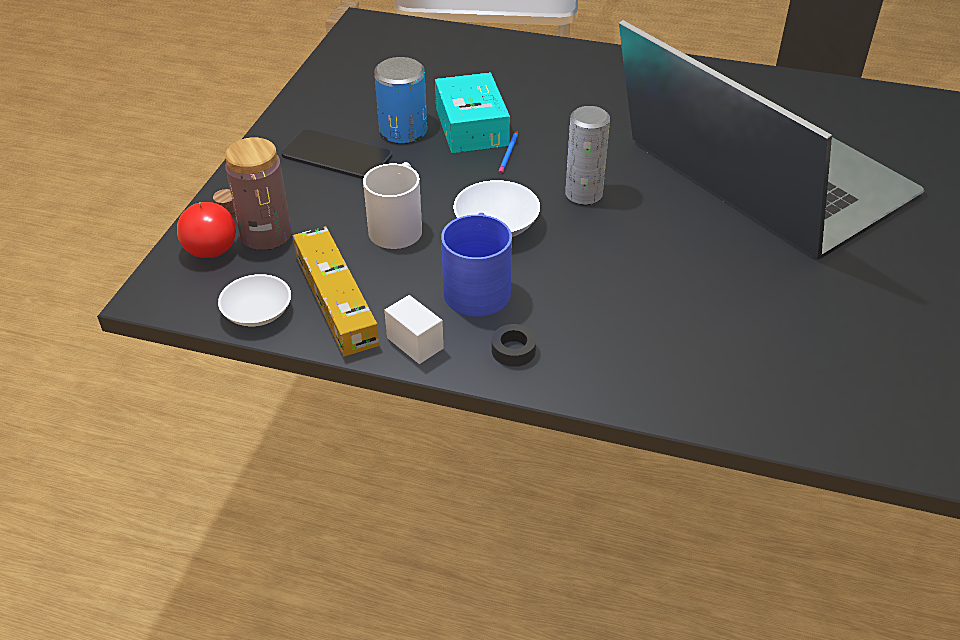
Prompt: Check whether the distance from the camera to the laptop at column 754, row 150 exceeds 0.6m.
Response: Yes.

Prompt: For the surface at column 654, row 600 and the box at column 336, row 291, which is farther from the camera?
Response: The surface at column 654, row 600.

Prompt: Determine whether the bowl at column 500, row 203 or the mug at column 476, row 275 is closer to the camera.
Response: The mug.

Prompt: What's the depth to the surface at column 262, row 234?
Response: 1.35m.

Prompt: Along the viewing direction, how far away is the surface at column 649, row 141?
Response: 1.51m.

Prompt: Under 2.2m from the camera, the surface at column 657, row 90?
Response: Yes.

